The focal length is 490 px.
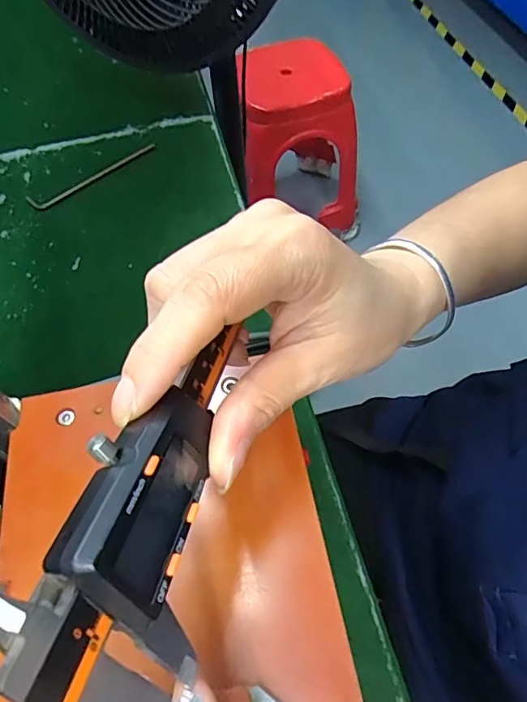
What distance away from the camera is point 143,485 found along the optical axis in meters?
0.12

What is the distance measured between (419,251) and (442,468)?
0.22 m

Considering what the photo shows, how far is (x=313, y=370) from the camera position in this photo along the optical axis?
16.8 centimetres

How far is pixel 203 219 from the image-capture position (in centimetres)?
47.7

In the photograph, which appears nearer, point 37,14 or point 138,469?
point 138,469

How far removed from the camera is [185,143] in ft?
1.78

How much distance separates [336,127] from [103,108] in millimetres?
649

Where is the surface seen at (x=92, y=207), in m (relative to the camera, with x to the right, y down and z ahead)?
(-0.174, -0.147, 0.494)

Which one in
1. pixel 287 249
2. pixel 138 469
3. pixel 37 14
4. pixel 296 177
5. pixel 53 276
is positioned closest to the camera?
pixel 138 469

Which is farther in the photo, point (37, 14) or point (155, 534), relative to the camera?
point (37, 14)

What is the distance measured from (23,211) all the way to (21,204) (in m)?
0.01

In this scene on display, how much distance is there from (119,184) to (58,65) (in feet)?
0.86

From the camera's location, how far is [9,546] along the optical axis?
8.39 inches

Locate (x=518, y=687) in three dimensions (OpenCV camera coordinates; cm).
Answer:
(10.0, 13.2, 19.1)

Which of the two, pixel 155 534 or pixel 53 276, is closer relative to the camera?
pixel 155 534

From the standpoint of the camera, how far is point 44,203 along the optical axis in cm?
49.7

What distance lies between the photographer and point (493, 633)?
0.21 metres

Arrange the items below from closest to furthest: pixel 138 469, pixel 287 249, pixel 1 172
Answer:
pixel 138 469
pixel 287 249
pixel 1 172

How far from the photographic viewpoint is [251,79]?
49.23 inches

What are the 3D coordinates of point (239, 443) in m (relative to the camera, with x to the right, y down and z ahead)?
(-0.007, 0.028, 0.146)

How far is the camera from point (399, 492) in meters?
0.45

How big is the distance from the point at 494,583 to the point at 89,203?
0.47 m

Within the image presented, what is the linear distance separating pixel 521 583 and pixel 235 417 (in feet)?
0.46
